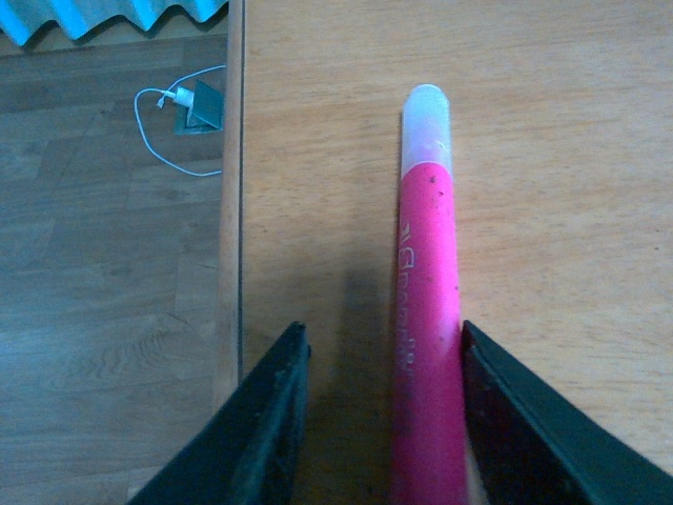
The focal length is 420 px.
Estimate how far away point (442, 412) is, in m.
0.087
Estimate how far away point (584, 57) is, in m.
0.172
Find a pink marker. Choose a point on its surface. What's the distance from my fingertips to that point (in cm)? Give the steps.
Where the fingertips would meet: pixel (378, 334), depth ≈ 10.2 cm
Pink marker: pixel (427, 316), depth ≈ 9.9 cm
Ahead = object depth - fingertip depth = 9.9 - 10.2 = -0.3 cm
Right of the fingertips ≈ 1.1 cm
Down from the fingertips ≈ -0.5 cm
Straight-line distance = √(ahead² + right² + down²) = √((-0.3)² + 1.1² + (-0.5)²) = 1.2 cm
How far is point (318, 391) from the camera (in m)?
0.105
